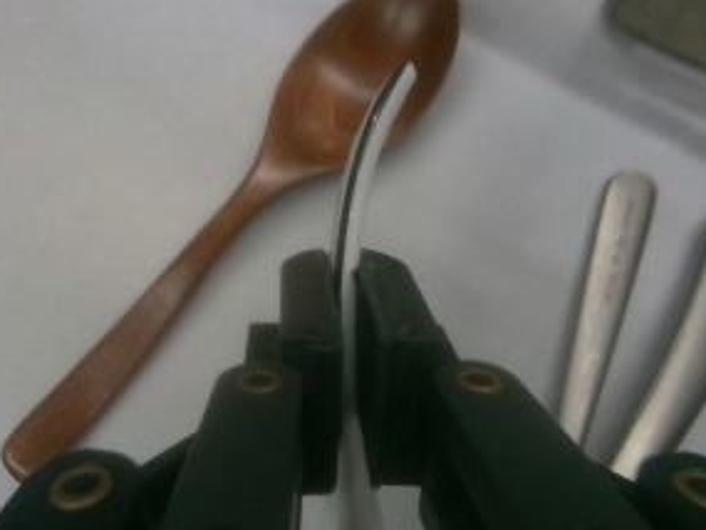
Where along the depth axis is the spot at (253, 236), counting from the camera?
15.8 centimetres
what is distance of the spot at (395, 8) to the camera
14.6 centimetres
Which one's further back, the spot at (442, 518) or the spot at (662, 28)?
The spot at (662, 28)
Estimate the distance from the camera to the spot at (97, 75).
16.9 centimetres
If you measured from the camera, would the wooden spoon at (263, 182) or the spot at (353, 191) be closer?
The spot at (353, 191)
